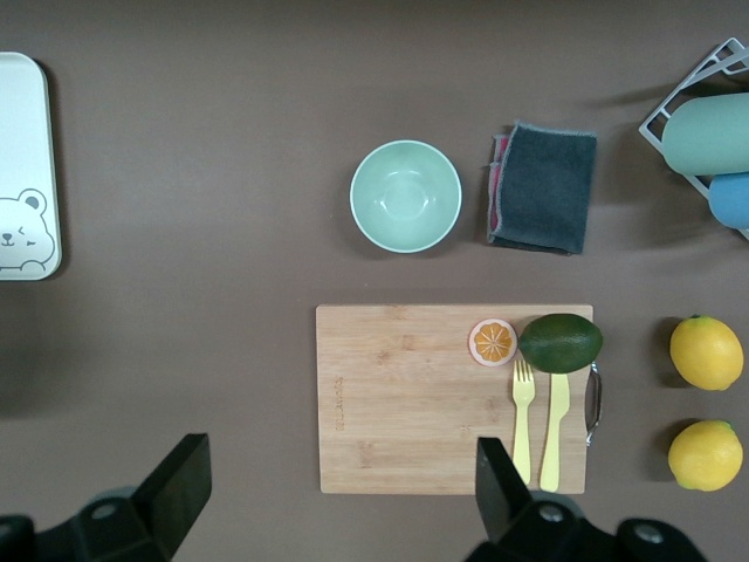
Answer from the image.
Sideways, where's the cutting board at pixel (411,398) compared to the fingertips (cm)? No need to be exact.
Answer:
Right 6 cm
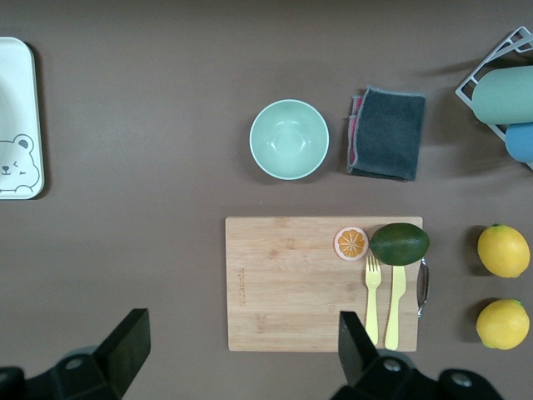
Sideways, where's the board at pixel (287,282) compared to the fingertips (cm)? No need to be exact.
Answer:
Right 5 cm
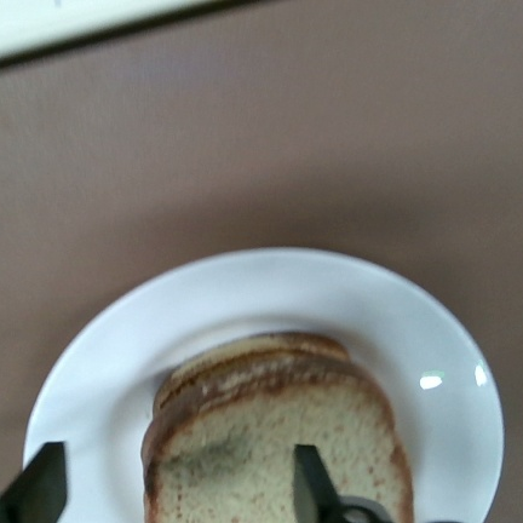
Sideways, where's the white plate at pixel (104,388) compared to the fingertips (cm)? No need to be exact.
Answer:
Left 4 cm
